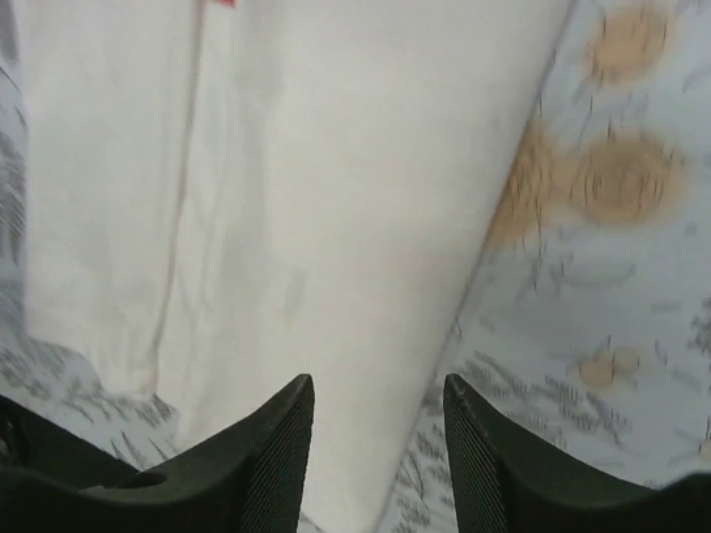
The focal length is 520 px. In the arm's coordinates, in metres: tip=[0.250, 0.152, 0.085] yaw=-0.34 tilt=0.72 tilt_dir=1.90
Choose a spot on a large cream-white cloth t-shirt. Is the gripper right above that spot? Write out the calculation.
Large cream-white cloth t-shirt: at (267, 177)
Spot straight below the gripper: (459, 320)
Error right in the picture ≈ -0.087 m
Error up in the picture ≈ 0.053 m
Picture right, in the arm's axes = (cos(yaw), sin(yaw)) = (cos(-0.34), sin(-0.34)) = (0.943, -0.333)
Picture up, in the arm's axes = (-sin(yaw), cos(yaw)) = (0.333, 0.943)
Move = error right × picture right + error up × picture up = -0.087 × (0.943, -0.333) + 0.053 × (0.333, 0.943) = (-0.064, 0.079) m
Goal = tip + move = (0.250, 0.152) + (-0.064, 0.079) = (0.186, 0.231) m
Distance to move = √((-0.064)² + 0.079²) = 0.102 m
Lined up (within 0.02 m)? 0.102 ≥ 0.02, so no
